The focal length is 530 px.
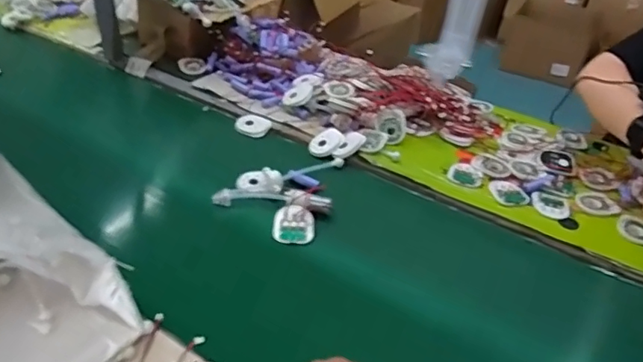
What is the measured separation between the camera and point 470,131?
92.6cm

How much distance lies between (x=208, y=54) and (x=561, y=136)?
28.38 inches

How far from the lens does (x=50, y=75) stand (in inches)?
47.28

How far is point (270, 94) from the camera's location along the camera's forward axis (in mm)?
992

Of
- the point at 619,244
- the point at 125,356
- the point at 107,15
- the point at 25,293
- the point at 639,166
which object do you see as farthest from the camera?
the point at 107,15

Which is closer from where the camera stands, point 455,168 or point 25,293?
point 25,293

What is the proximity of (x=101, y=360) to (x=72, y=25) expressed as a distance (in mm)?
1020

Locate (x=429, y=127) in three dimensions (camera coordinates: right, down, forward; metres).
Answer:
(0.192, -0.097, 0.940)

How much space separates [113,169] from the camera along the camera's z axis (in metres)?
1.376

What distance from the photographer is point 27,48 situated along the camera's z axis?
1296 mm

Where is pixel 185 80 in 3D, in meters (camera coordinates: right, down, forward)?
(-0.281, -0.209, 1.080)

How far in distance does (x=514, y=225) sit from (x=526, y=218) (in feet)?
0.061

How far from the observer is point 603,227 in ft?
2.443

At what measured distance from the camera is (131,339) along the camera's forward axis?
51.4 centimetres

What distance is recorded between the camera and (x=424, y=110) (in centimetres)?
93.8

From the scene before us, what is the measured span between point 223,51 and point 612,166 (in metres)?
0.762

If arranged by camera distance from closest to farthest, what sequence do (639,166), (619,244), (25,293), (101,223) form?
(25,293), (619,244), (639,166), (101,223)

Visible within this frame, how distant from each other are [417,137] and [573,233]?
30.2cm

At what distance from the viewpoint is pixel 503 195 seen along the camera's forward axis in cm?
77.9

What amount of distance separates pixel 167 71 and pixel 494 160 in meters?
0.678

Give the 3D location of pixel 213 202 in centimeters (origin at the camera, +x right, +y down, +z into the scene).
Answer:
(-15.3, 3.1, 74.8)

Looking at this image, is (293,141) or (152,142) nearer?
(293,141)

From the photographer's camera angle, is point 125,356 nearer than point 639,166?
Yes
